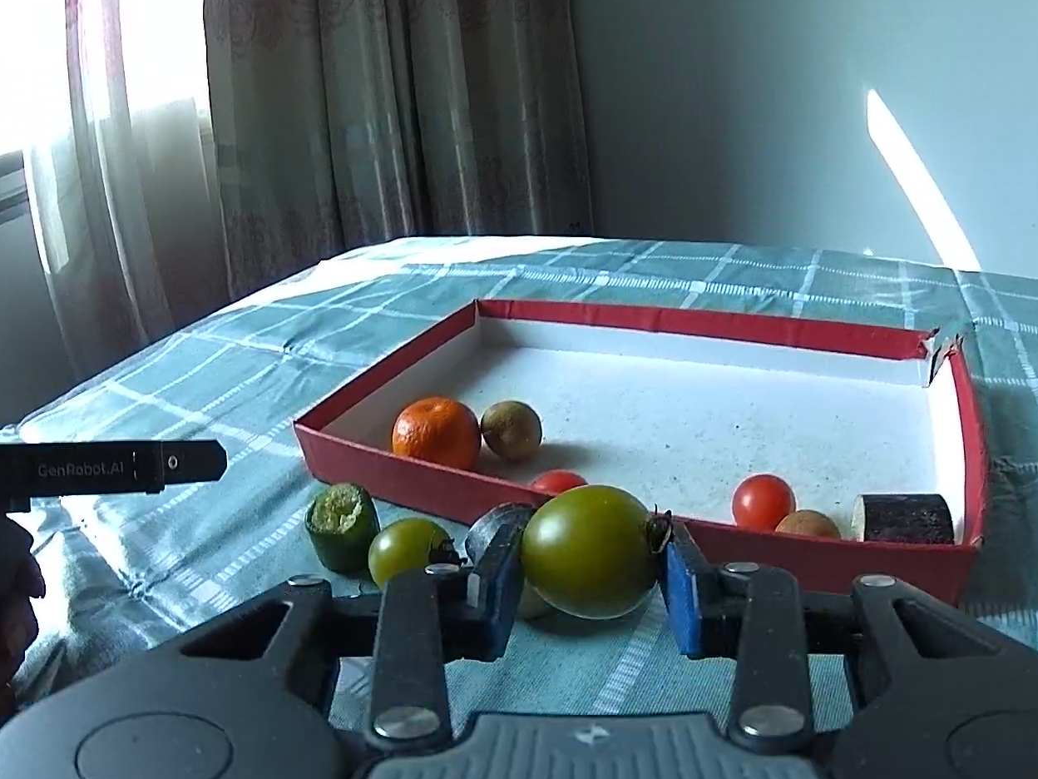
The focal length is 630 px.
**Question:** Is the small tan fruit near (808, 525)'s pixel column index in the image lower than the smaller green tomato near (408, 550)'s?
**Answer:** No

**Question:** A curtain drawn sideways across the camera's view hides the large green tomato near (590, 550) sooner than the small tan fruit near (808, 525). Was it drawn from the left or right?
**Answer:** Left

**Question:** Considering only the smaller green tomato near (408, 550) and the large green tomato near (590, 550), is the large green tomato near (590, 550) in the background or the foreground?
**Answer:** The foreground

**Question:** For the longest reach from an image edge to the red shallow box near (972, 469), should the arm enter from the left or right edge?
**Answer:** Left

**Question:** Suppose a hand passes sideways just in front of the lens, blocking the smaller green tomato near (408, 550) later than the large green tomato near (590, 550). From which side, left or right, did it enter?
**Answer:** Right

